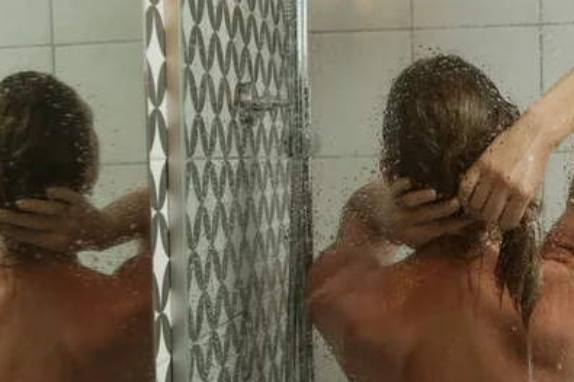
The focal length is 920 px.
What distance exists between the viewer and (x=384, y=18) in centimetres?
125

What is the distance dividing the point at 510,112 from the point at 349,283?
0.32 meters

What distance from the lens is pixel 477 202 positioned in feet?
4.11

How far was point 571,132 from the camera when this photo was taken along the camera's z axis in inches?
48.9

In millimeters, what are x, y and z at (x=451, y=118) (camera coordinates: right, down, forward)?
(222, -98, 1249)

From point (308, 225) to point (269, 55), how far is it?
0.81ft

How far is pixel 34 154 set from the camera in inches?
26.5

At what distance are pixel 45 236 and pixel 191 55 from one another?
14.3 inches

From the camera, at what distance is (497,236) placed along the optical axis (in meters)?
1.26

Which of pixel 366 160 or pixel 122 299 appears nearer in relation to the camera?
pixel 122 299

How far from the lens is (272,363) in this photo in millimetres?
1270

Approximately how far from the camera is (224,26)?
1124 mm

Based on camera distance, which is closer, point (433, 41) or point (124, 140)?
point (124, 140)

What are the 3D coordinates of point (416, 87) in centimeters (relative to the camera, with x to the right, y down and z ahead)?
(18, -14, 125)

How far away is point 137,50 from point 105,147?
0.38ft

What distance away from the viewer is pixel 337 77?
128 cm

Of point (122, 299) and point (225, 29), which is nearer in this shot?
point (122, 299)

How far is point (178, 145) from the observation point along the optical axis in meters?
0.97

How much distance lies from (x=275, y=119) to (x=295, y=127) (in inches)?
1.7

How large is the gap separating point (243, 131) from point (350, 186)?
191 millimetres

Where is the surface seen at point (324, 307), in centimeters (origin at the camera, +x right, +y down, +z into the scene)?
(5, 17, 131)
